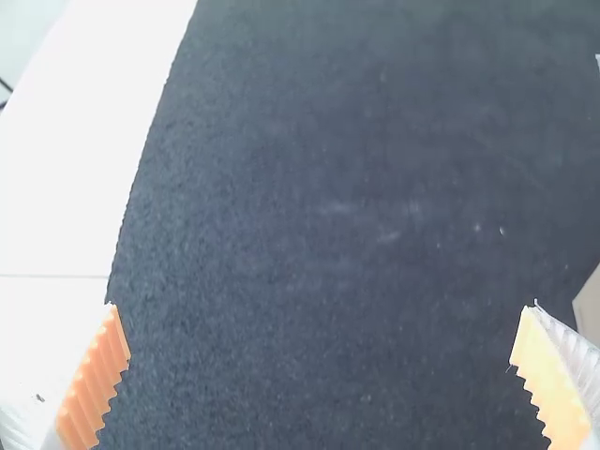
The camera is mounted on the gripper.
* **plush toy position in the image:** not visible
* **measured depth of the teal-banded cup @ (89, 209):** teal-banded cup not found
* **mat pixel:** (356, 205)
